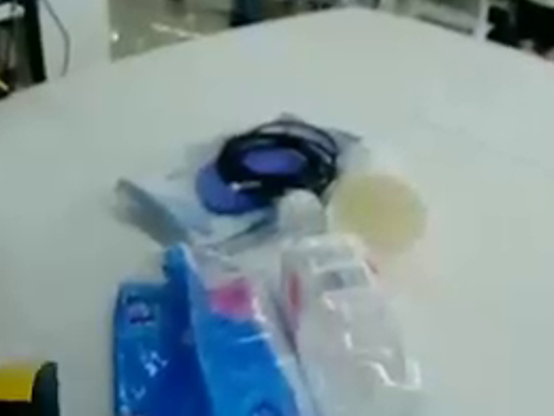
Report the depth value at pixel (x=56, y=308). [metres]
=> 0.271 metres
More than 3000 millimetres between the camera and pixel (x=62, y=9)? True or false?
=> false
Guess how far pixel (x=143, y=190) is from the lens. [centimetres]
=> 34.3 centimetres
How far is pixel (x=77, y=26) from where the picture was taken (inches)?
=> 71.7 inches
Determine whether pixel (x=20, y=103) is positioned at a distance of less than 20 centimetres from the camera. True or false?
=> false
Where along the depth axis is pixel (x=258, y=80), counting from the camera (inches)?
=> 24.4 inches
